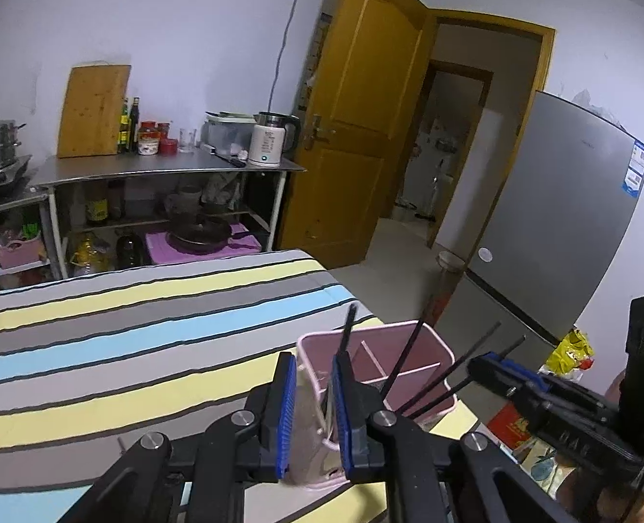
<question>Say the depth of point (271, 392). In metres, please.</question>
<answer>0.091 metres</answer>
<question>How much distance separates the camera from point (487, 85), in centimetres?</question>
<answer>220.4 centimetres</answer>
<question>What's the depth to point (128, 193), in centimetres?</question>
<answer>117.0 centimetres</answer>
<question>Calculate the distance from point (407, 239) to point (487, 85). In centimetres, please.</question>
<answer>188.0 centimetres</answer>
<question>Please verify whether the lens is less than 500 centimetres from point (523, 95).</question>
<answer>Yep</answer>
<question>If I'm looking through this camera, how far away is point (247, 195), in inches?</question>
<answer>65.0 inches</answer>
